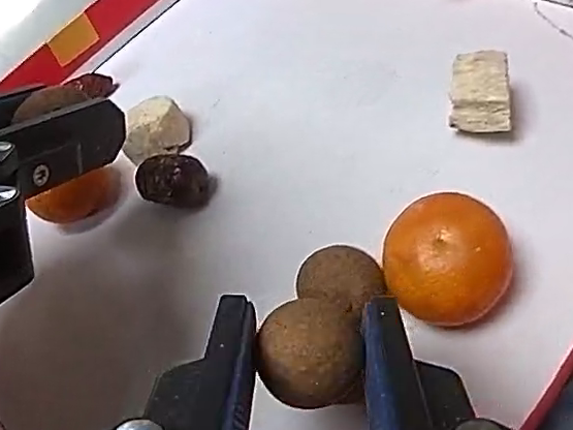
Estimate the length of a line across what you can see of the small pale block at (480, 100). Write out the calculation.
Actual size ≈ 2.5 cm
Edges: (480, 51), (480, 133)
Apparent size = 133 - 51 = 82 px
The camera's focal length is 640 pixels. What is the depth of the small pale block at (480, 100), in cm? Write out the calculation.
Depth = focal length * actual size / apparent size = 640 * 2.5 / 82 = 19.5 cm
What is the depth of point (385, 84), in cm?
23.3
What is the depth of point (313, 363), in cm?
10.7
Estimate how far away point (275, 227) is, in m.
0.198
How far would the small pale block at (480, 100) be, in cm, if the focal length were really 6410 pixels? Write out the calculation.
Depth = focal length * actual size / apparent size = 6410 * 2.5 / 82 = 195.4 cm
